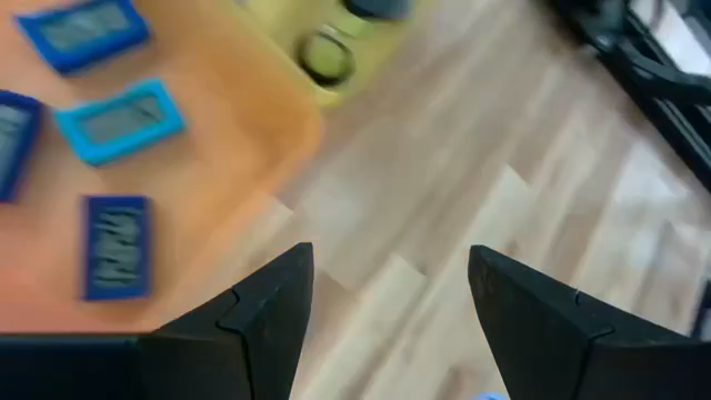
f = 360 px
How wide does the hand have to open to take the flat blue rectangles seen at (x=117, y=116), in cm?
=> 3.6 cm wide.
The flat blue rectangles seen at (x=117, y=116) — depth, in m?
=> Estimated at 0.223 m.
